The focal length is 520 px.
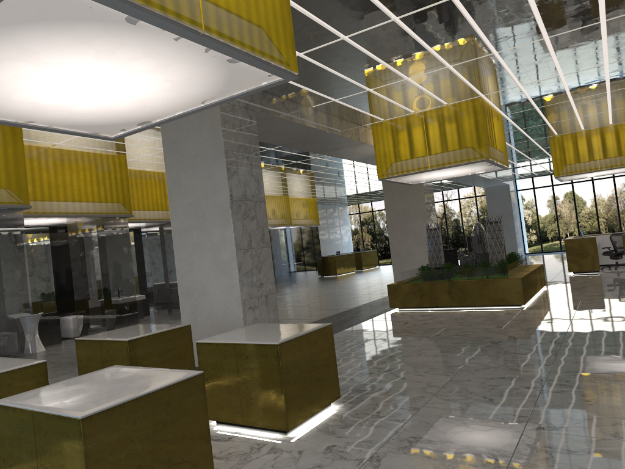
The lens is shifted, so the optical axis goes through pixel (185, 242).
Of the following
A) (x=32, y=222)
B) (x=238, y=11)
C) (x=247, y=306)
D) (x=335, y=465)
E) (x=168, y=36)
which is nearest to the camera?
(x=168, y=36)

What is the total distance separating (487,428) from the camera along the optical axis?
5912 millimetres

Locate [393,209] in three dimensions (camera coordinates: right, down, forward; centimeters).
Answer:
(867, -136, 2175)

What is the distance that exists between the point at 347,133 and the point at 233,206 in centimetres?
678

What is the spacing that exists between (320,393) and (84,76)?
16.2 feet

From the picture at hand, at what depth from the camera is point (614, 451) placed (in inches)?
197

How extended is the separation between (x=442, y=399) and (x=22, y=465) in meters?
5.57

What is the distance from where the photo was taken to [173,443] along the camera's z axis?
4.68 meters

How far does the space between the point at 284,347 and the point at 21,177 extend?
810 centimetres

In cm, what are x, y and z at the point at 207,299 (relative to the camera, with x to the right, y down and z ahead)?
(44, 118, 1080)

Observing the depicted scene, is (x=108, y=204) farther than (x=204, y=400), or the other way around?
(x=108, y=204)

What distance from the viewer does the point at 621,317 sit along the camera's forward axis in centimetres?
1156

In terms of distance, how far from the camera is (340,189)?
3413 centimetres

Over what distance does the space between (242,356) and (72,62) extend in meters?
3.99

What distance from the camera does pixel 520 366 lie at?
837 cm

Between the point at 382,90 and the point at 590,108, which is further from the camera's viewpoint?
the point at 590,108

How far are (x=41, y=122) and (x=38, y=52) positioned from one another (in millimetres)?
2110

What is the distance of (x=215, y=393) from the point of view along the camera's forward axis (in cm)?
689

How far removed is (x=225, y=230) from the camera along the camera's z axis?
1044cm

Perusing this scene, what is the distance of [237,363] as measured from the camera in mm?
6641

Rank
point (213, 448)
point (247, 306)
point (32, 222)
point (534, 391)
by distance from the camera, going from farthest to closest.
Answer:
point (32, 222) > point (247, 306) > point (534, 391) > point (213, 448)

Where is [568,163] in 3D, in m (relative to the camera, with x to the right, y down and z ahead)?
(16.12, -3.33, 21.93)

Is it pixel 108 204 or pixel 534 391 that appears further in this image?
pixel 108 204
